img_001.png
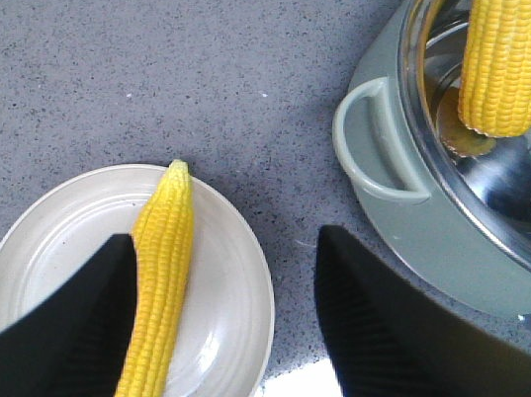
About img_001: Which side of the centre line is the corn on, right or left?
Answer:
Right
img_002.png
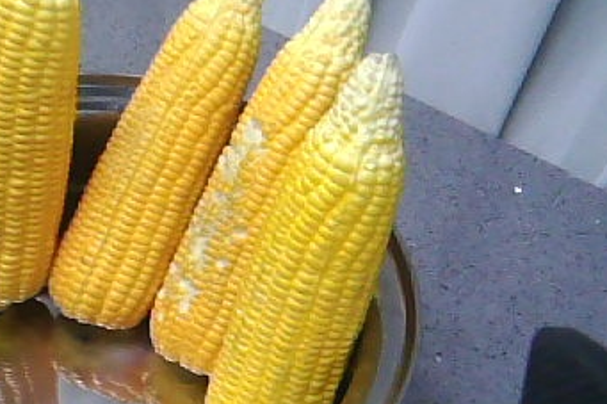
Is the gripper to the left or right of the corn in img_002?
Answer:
Right
